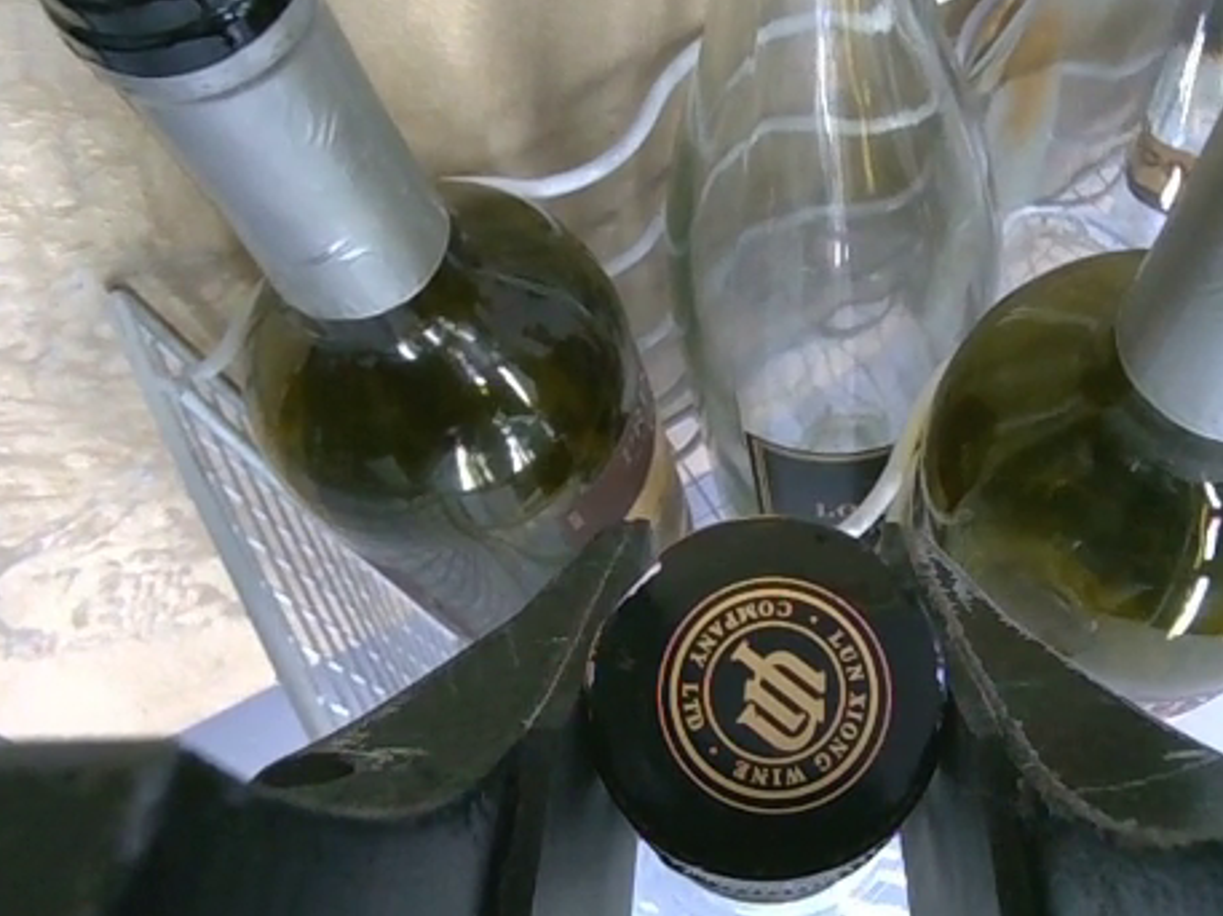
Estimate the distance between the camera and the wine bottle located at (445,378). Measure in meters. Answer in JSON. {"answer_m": 0.195}
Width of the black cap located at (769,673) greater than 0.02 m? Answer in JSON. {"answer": true}
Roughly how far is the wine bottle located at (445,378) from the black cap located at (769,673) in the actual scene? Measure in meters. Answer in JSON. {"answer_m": 0.114}
